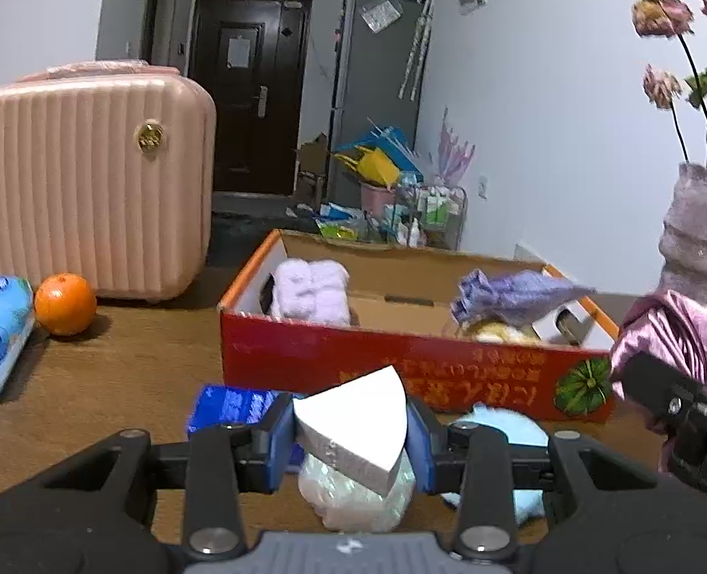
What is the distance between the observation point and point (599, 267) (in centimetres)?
109.9

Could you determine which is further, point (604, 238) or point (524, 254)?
point (524, 254)

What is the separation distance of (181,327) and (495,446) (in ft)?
1.260

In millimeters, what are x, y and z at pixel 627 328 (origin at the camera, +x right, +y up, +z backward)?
(113, -17, -168)

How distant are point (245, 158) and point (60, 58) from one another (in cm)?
254.2

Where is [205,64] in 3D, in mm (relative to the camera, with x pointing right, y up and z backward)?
(-1443, 2172, -4026)

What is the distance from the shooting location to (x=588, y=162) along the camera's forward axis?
3.759 feet

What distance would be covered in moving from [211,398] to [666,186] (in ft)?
3.293

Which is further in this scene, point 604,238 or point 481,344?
point 604,238

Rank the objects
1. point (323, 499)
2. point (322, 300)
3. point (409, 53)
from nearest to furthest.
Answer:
point (323, 499), point (322, 300), point (409, 53)

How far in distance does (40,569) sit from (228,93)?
4.715 meters

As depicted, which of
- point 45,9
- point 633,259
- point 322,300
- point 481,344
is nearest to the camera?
point 481,344

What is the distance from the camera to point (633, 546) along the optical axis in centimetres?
5.0

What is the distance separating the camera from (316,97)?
4332mm

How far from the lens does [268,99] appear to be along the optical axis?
4.263 m

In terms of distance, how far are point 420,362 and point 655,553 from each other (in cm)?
27.2

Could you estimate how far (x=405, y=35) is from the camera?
8.684 feet

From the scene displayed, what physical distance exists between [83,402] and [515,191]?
1567 mm

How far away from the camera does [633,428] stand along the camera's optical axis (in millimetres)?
335

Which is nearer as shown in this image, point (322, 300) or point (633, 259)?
point (322, 300)

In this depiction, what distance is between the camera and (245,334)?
31.5cm

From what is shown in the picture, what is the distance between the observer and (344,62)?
8.784ft

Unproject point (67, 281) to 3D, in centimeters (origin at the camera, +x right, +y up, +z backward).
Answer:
(-26.0, 0.6, -36.7)
